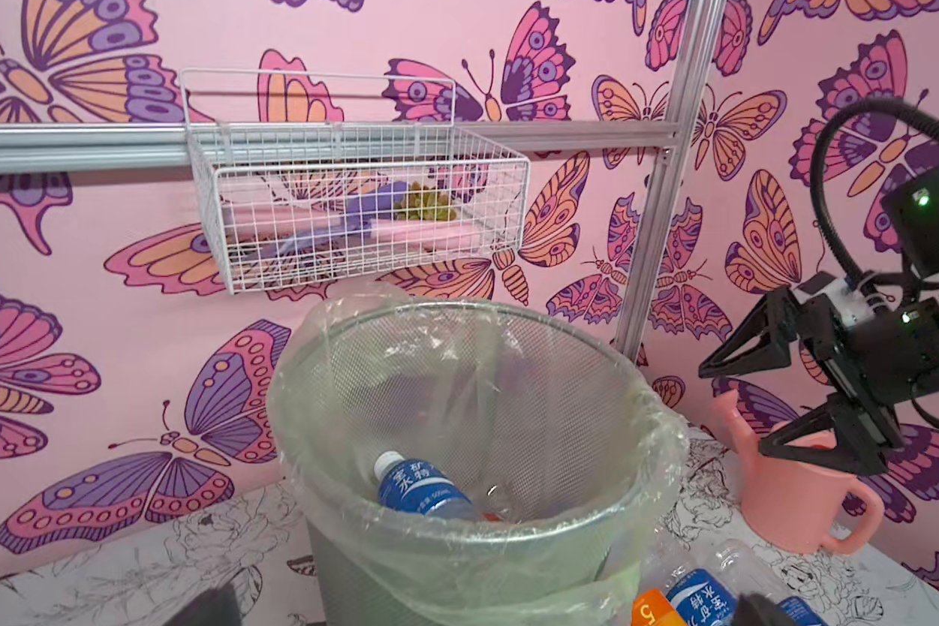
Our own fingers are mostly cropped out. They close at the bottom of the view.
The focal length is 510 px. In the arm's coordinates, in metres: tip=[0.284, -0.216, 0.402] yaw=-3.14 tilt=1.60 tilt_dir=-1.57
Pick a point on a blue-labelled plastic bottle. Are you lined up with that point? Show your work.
Blue-labelled plastic bottle: pixel (420, 489)
Where the gripper would land if lowered vertically: below the image
Offset right in the image ≈ -0.039 m
Offset up in the image ≈ 0.260 m
Image right, in the arm's axes = (cos(yaw), sin(yaw)) = (cos(-3.14), sin(-3.14)) = (-1.000, -0.002)
Image up, in the arm's axes = (-sin(yaw), cos(yaw)) = (0.002, -1.000)
Move = offset right × image right + offset up × image up = -0.039 × (-1.000, -0.002) + 0.260 × (0.002, -1.000) = (0.040, -0.260) m
New position = tip + move = (0.284, -0.216) + (0.040, -0.260) = (0.324, -0.476) m
Length of the move = √(0.040² + (-0.260)²) = 0.263 m
Lined up (within 0.02 m)? 0.263 ≥ 0.02, so no
